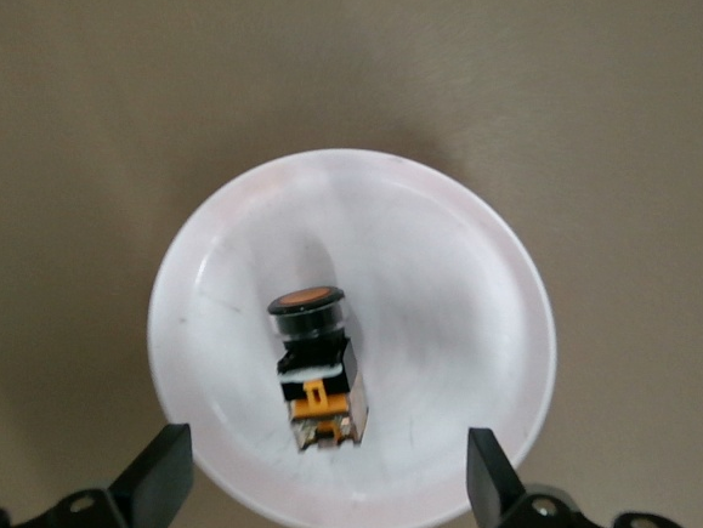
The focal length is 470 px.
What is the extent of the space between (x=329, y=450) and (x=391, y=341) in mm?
66

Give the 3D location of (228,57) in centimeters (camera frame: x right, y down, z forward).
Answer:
(-5.5, -9.3, 21.3)

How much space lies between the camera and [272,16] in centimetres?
20.7

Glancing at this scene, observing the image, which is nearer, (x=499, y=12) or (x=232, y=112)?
(x=499, y=12)

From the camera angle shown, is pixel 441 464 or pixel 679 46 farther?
pixel 441 464

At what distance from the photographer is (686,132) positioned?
7.58 inches

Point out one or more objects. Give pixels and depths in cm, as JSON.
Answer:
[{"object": "switch", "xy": [319, 365], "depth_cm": 19.3}, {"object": "plate", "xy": [459, 290], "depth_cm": 21.3}]

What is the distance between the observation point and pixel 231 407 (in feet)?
0.78

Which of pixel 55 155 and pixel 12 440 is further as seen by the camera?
pixel 12 440

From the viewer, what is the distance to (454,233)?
20.7 cm

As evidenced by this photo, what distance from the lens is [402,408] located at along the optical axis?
0.23 metres

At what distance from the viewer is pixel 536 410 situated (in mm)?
207

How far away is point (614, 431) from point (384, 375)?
115mm

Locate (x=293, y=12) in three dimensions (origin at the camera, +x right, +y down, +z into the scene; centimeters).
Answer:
(-2.5, -11.0, 20.6)

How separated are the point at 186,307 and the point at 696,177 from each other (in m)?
0.24

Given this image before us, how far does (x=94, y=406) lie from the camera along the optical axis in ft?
0.85

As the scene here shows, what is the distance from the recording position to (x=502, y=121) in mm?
202

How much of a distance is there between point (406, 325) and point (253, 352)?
7.7cm
